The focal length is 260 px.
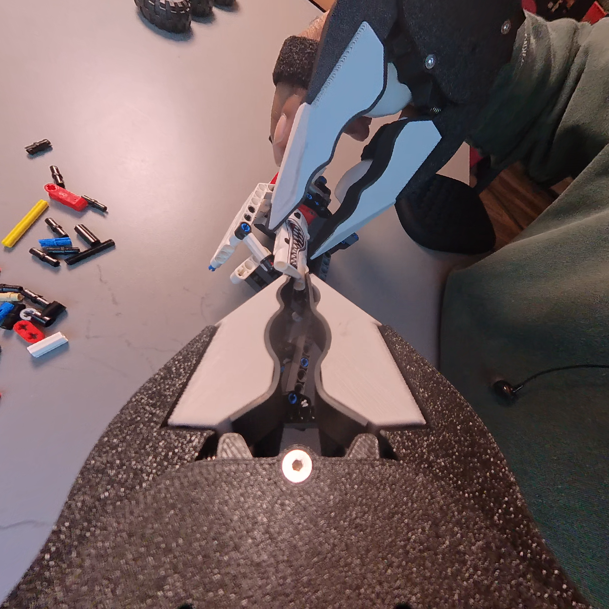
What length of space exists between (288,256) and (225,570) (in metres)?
0.119

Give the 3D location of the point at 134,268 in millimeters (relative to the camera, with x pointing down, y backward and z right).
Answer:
(-27, -190, -126)

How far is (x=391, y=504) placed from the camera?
0.047 m

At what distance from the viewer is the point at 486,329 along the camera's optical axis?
0.803 ft

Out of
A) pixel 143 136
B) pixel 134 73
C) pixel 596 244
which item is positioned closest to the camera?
pixel 596 244

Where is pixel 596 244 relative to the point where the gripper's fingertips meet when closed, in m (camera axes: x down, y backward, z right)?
(-0.031, -0.042, 0.223)

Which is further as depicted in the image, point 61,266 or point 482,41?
point 61,266

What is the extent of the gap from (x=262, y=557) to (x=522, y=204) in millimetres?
3197

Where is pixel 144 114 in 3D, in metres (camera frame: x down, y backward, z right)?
(-0.178, -0.239, -0.149)

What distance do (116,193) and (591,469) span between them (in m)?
0.380

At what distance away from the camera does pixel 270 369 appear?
3.09 inches

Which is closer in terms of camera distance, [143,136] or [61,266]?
[61,266]

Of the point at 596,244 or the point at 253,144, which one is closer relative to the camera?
the point at 596,244

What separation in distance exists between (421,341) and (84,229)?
1.031 feet

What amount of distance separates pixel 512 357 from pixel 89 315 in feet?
1.064

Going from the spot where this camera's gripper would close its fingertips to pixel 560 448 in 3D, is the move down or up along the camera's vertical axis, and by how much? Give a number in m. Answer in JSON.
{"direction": "down", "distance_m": 0.111}

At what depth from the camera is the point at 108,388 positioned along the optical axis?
0.524 feet

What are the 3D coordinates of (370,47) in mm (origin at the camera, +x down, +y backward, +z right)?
(-121, -120, 31)

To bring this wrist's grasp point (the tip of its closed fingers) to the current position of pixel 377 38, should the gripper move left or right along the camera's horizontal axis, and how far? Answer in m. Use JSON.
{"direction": "right", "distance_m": 0.034}

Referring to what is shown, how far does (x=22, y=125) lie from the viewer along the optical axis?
0.631 feet

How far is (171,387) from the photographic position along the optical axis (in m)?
0.073

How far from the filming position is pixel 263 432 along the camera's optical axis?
7.2cm

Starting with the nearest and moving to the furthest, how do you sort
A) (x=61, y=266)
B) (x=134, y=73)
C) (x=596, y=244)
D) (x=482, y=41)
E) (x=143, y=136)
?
(x=482, y=41) < (x=61, y=266) < (x=596, y=244) < (x=143, y=136) < (x=134, y=73)

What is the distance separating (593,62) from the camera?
0.812 feet

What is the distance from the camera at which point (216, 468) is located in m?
0.051

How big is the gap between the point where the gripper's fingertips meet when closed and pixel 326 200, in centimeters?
7.2

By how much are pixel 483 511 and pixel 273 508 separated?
4.0cm
